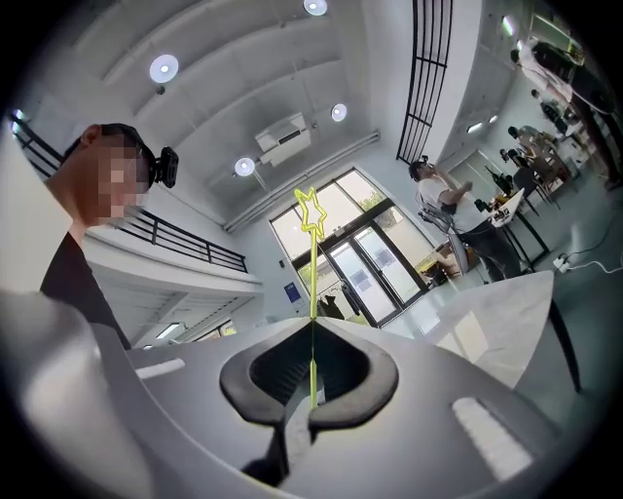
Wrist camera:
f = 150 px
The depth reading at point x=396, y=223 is 376 centimetres.
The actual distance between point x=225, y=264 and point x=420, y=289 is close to 482 centimetres.
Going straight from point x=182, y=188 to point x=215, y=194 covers 142 centimetres.
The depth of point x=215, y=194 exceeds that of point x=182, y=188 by 140 centimetres.
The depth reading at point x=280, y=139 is 294 centimetres.
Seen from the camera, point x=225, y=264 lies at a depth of 327 centimetres.
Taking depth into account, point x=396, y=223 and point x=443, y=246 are 136 centimetres apart.
